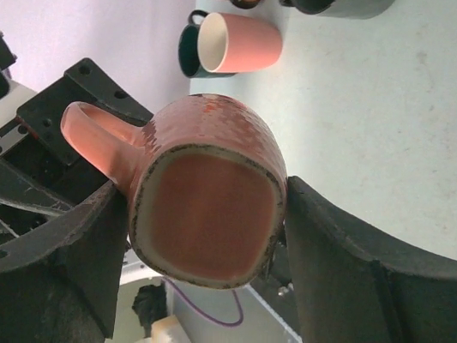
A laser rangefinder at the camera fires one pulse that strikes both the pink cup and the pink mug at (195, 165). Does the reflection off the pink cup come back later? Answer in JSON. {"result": "yes"}
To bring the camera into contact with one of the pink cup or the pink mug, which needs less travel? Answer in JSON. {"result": "the pink mug"}
